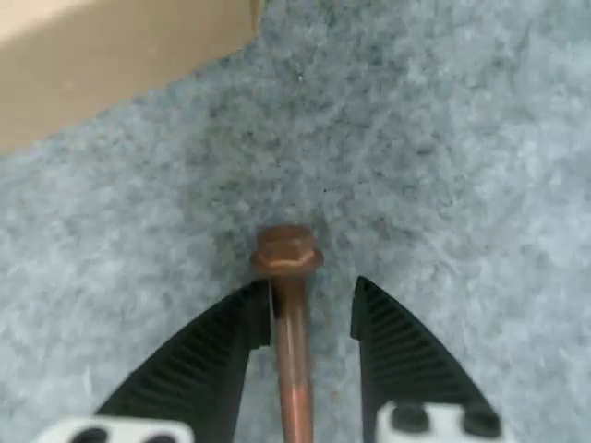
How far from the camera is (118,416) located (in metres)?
0.07

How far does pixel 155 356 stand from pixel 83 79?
5.8 cm

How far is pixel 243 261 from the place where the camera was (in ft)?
0.42

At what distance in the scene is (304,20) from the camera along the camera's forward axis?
0.377 feet

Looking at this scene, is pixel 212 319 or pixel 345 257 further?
pixel 345 257

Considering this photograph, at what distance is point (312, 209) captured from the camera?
12.5 centimetres

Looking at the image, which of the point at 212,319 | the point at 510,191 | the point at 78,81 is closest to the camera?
the point at 78,81

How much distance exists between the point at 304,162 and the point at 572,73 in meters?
0.08

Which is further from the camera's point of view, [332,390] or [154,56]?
[332,390]

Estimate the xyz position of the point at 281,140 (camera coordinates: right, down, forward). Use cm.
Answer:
(-0.4, -2.4, 12.1)

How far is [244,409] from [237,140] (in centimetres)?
8.7

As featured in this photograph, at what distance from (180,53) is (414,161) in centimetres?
7.1

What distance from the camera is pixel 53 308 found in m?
0.13

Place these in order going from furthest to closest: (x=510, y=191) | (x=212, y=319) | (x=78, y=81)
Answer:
(x=510, y=191), (x=212, y=319), (x=78, y=81)

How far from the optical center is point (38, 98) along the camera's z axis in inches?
3.12

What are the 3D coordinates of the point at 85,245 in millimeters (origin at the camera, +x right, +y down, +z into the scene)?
(-61, 7, 123)

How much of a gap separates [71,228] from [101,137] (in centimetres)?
2.8

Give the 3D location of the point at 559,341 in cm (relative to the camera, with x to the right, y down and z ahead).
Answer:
(8.9, 4.0, 14.0)

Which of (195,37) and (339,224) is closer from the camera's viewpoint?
(195,37)

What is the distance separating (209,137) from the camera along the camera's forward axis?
0.391 ft

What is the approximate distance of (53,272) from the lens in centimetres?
12.3

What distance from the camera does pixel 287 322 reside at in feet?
0.39

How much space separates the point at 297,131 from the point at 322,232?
3.1 cm
